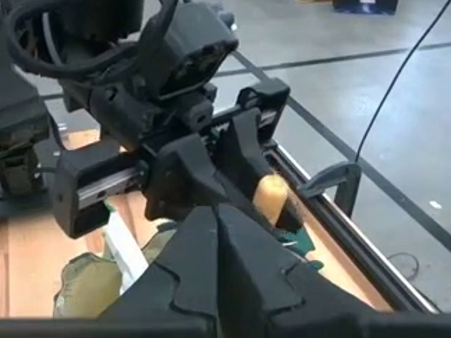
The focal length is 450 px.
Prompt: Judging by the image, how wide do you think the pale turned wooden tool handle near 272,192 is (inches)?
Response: 0.7

